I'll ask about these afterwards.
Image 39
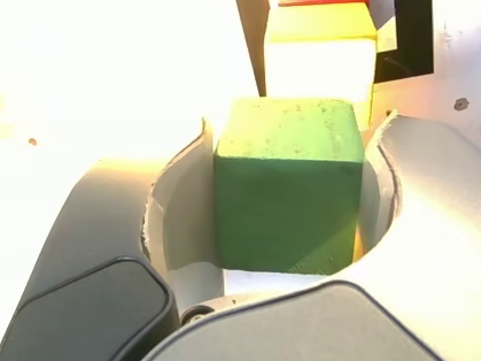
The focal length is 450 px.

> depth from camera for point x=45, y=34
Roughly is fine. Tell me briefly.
About 26 cm.
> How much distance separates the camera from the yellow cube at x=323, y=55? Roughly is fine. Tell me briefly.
Roughly 16 cm.
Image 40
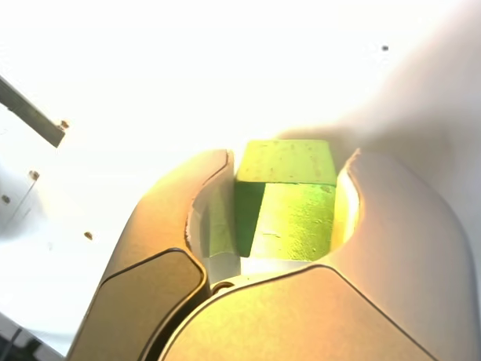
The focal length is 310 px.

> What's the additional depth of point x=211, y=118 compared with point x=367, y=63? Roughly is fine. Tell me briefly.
3 cm.
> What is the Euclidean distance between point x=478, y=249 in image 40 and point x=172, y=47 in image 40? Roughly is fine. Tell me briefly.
Approximately 23 cm.
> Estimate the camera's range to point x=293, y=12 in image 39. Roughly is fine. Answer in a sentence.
It's about 18 cm away.
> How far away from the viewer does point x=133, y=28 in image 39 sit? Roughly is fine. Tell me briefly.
25 cm.
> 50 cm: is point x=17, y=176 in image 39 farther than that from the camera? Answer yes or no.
No.
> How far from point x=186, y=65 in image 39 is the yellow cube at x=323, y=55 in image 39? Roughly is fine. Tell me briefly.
Straight line: 12 cm.
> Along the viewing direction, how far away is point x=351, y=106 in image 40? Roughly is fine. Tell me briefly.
Approximately 17 cm.
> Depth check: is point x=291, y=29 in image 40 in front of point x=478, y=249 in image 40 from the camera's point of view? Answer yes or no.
Yes.
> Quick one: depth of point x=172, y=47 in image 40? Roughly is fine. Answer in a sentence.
It's about 18 cm away.
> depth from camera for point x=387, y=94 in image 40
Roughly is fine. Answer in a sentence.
It's about 17 cm away.
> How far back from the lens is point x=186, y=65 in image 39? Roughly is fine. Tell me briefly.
26 cm.
